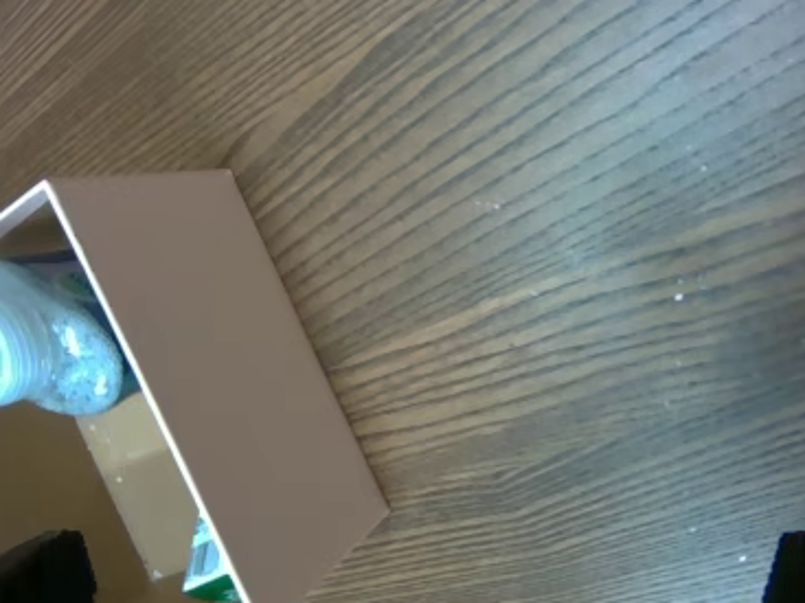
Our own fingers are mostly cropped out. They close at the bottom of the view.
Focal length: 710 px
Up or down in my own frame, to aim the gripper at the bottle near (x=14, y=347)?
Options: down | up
down
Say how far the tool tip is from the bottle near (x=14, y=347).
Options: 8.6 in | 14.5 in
8.6 in
